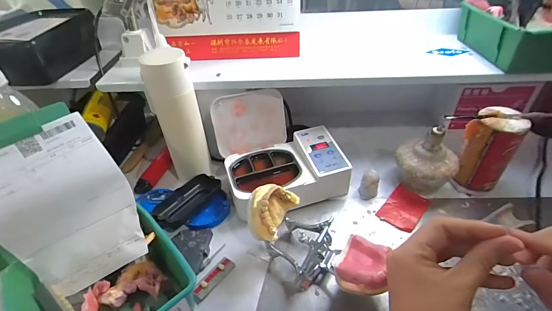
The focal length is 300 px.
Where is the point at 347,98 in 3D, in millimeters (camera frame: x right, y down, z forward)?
(204, -164, 864)

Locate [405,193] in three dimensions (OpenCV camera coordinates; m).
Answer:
(0.216, 0.064, 0.503)

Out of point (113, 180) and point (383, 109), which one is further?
point (383, 109)

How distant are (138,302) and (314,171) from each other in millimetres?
296

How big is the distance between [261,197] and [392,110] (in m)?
0.510

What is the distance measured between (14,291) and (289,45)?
51.3 centimetres

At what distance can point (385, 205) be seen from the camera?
49.1 cm

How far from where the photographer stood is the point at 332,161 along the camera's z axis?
0.484 metres

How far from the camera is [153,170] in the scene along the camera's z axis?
555 mm

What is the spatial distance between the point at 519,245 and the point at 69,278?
0.482 meters

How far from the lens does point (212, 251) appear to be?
1.416ft

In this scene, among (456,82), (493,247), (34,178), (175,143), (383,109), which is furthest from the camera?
(383,109)

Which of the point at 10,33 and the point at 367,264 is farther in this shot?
the point at 10,33

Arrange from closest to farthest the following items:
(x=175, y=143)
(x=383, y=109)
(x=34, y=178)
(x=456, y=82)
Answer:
(x=34, y=178) < (x=175, y=143) < (x=456, y=82) < (x=383, y=109)

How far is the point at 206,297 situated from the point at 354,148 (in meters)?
0.379

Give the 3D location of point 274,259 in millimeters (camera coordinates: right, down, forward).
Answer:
(-2, 145, 420)

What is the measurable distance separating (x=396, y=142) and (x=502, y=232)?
0.375 meters

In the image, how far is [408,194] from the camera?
0.504m

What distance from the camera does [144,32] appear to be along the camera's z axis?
521mm

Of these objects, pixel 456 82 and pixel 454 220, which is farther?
pixel 456 82

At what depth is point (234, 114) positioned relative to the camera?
1.663ft

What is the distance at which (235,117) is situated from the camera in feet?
1.672

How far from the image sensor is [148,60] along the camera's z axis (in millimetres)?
401
